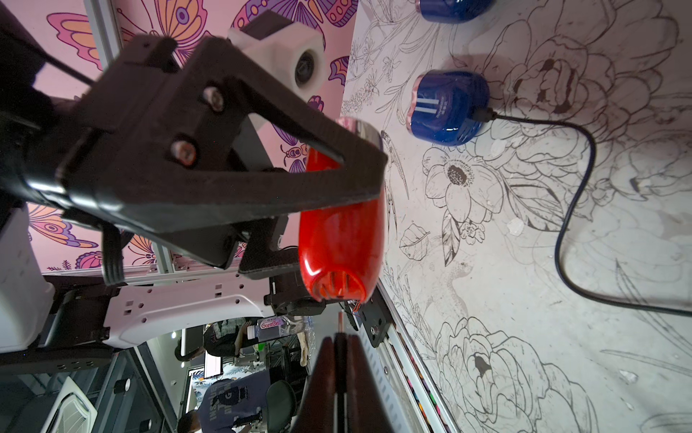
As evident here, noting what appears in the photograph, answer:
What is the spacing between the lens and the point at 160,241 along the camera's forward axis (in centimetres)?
9.3

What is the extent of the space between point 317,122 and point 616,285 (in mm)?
173

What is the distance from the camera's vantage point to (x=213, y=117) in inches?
3.23

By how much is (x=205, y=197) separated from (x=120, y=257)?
0.092 metres

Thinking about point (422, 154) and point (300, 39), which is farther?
point (422, 154)

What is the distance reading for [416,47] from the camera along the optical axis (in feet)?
0.893

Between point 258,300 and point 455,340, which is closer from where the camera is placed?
point 455,340

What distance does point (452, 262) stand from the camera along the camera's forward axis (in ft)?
0.763

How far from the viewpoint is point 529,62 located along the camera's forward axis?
16.5 cm

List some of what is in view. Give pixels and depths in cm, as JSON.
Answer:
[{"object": "port", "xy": [337, 287], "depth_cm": 8.8}, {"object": "blue shaver", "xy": [449, 107], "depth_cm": 19.2}]

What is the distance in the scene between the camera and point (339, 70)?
0.539 meters

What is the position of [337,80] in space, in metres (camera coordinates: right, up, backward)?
(-0.005, 0.276, -0.548)

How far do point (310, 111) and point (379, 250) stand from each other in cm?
5.2

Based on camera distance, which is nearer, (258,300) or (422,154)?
(422,154)

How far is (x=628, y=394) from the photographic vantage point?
0.126 meters

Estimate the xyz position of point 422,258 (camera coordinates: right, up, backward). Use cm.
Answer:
(9.3, -4.8, -27.3)

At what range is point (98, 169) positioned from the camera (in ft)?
0.221
